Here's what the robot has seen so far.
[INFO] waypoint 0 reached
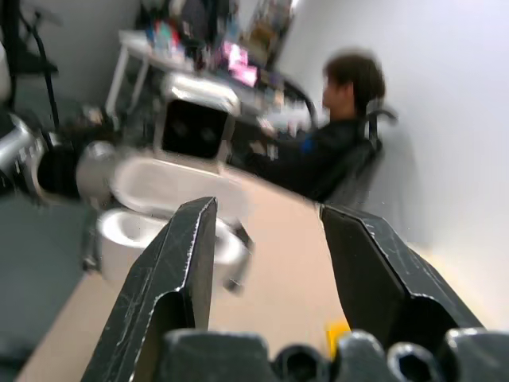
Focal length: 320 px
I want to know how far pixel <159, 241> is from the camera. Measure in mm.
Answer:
69mm
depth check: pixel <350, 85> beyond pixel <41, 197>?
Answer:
yes
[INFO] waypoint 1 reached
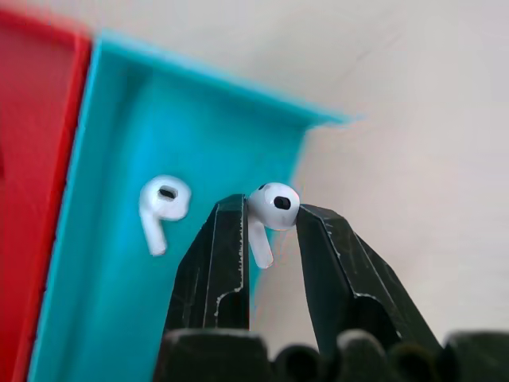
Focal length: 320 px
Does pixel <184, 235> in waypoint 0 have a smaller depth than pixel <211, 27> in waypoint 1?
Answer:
yes
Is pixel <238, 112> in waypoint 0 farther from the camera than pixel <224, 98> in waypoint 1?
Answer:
yes
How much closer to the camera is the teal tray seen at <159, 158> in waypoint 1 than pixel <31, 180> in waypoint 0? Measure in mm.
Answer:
166mm
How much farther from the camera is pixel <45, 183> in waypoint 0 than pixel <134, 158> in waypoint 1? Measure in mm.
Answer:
179mm
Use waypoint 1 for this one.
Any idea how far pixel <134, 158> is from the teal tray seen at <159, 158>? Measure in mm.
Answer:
9mm
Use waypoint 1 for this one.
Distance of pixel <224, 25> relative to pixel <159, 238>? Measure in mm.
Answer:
81mm
